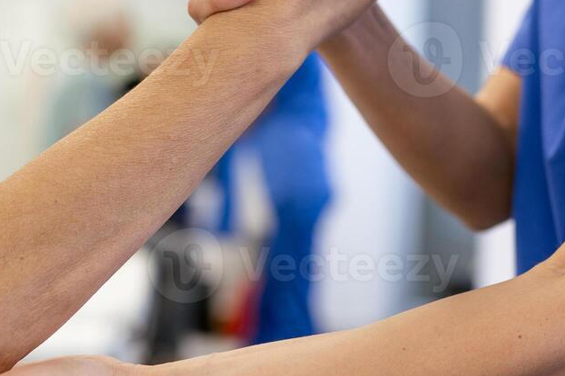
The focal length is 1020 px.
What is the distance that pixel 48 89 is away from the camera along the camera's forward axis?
8498mm

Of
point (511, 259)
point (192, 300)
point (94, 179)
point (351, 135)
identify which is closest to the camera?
point (94, 179)

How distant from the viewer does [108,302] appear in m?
3.75

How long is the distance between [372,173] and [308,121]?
3611 mm

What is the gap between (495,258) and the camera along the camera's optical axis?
2744 millimetres

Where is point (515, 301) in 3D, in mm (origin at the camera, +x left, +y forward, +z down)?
(-191, 854, 92)

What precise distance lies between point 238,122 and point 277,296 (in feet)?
9.18

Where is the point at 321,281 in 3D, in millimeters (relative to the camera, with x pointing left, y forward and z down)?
(-233, 6281, 561)

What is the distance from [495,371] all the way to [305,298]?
2794 mm

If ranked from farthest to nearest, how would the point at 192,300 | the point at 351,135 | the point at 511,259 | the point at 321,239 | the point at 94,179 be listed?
the point at 351,135 > the point at 192,300 > the point at 321,239 > the point at 511,259 > the point at 94,179

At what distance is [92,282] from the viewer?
0.82 meters

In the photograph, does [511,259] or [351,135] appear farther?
[351,135]

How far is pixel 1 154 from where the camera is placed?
30.3ft

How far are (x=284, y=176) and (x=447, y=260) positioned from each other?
316 centimetres

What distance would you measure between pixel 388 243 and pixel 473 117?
6.02 m

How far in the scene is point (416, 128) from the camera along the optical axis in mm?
1188

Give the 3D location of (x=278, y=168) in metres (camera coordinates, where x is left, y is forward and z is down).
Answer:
(0.01, 3.59, -0.07)

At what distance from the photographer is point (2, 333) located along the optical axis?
0.80 meters

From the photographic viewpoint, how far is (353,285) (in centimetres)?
740

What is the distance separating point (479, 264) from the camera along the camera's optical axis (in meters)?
2.85

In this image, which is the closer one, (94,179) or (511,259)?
(94,179)

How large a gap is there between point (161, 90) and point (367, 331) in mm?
270

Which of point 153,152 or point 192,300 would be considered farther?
point 192,300
